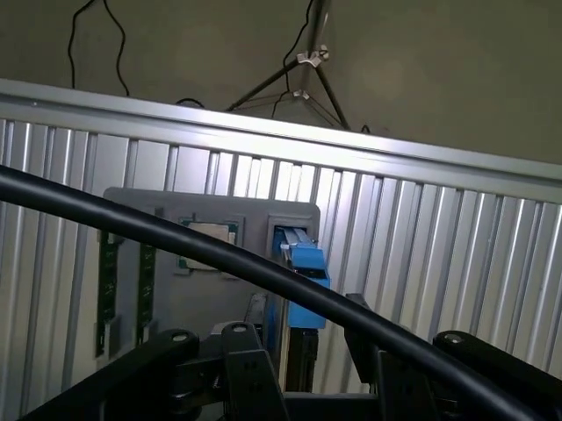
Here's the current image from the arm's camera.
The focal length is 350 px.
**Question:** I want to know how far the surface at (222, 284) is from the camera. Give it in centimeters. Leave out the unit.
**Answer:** 33.1

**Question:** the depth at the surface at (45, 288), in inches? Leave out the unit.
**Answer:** 13.3

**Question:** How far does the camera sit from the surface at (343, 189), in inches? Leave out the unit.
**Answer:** 13.1

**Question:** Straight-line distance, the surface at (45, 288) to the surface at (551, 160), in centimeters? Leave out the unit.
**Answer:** 150.2

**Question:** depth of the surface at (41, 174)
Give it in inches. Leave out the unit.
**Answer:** 12.9

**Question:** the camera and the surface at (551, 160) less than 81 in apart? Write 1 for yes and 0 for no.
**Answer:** 1

